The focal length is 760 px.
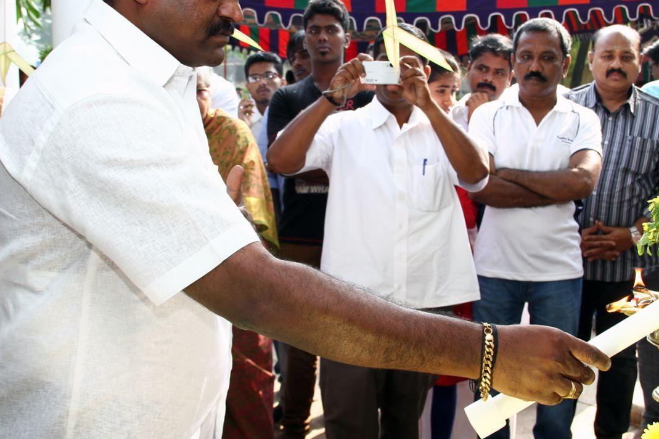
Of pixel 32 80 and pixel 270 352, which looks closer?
pixel 32 80

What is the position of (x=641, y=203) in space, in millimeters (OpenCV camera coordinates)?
(1576, -79, 3773)

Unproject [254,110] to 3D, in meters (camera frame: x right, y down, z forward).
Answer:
(-0.60, -0.87, 6.03)

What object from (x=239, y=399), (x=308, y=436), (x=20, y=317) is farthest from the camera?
(x=308, y=436)

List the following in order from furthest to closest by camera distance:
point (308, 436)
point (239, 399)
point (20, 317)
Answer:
point (308, 436) > point (239, 399) > point (20, 317)

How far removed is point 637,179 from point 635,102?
43 centimetres

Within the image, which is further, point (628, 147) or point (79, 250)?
point (628, 147)

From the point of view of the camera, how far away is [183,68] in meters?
1.61

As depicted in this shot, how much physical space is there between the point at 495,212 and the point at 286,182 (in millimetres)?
1183

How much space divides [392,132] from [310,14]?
4.35 feet

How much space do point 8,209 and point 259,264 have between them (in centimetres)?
52

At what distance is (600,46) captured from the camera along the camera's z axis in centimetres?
395

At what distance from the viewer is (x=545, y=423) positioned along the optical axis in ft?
11.2

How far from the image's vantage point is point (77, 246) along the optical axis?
4.76ft

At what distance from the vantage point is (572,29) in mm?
10834

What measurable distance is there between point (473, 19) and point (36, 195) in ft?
23.6

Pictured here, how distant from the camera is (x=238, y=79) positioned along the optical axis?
37835 millimetres

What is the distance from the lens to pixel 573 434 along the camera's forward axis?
420 centimetres

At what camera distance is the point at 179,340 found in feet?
5.08

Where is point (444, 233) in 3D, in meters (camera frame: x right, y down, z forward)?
(0.50, 0.06, 3.31)

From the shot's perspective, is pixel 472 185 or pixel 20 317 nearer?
pixel 20 317

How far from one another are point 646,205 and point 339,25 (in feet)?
6.38

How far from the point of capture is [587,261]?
375cm
